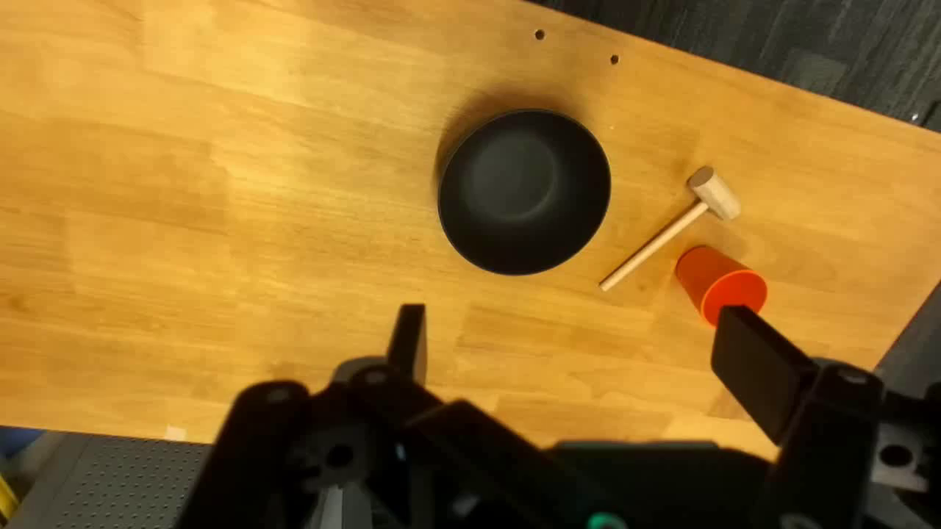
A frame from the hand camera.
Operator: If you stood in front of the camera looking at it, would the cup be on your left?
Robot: Yes.
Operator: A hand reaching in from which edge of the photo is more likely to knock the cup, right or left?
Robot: Right.
